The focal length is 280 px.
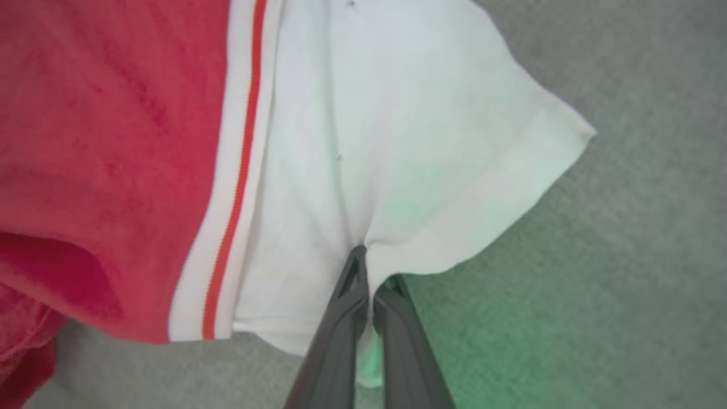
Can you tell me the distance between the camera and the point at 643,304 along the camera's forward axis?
0.10 metres

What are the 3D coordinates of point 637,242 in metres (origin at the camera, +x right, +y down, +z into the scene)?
(0.106, 0.014, 0.104)

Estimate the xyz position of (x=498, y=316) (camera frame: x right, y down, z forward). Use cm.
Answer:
(5.1, 4.1, 10.4)

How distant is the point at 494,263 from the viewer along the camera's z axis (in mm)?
104

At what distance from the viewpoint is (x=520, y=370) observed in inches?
4.07

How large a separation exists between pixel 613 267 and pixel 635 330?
0.03 meters

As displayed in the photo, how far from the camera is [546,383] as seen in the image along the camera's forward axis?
0.337ft

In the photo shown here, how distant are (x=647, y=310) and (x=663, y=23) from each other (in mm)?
119

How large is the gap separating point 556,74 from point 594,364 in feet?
0.37

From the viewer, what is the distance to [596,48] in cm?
10.8

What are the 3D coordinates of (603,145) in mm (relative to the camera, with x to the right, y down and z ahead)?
(93, -23, 105)

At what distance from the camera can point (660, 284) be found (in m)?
0.10

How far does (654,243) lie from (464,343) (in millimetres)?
83

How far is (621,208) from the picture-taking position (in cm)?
10.4

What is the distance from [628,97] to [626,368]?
4.15 inches

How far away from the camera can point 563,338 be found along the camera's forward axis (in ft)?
0.34

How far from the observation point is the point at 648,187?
10.5cm

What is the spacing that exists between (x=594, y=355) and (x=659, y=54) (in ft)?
0.41
